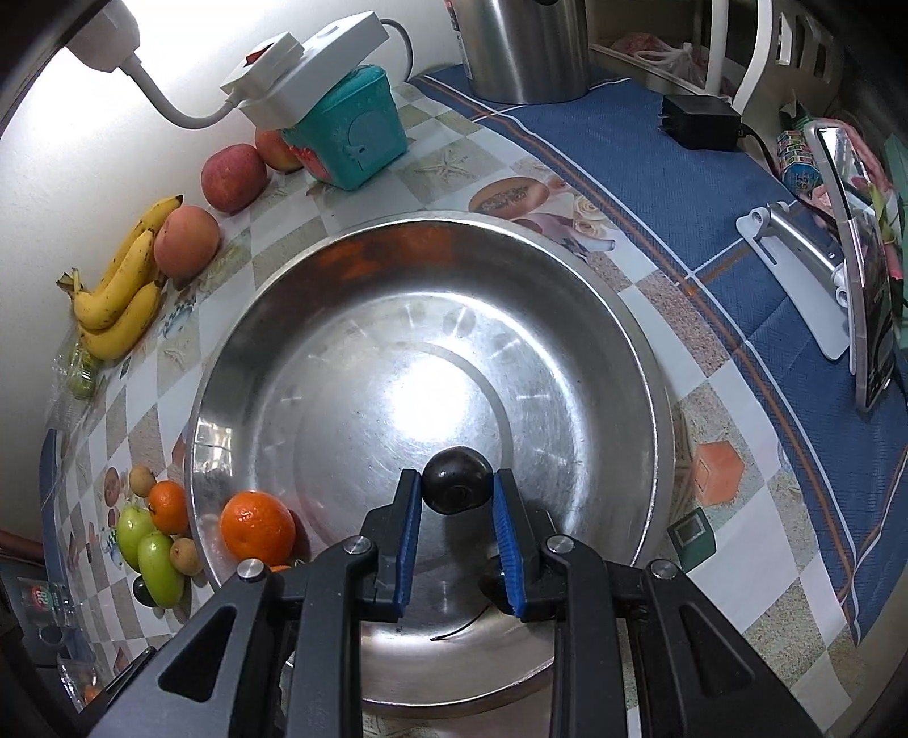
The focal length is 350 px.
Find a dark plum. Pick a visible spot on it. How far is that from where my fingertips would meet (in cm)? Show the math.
Where the fingertips would meet: pixel (455, 486), depth ≈ 12.9 cm
Dark plum: pixel (457, 480), depth ≈ 11.7 cm
Forward = object depth - fingertip depth = 11.7 - 12.9 = -1.2 cm
Right of the fingertips ≈ 0.1 cm
Down from the fingertips ≈ -0.6 cm
Straight-line distance = √(forward² + right² + down²) = √((-1.2)² + 0.1² + (-0.6)²) = 1.3 cm
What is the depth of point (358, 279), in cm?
18.4
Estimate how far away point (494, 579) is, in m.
0.12
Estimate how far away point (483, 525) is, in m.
0.14
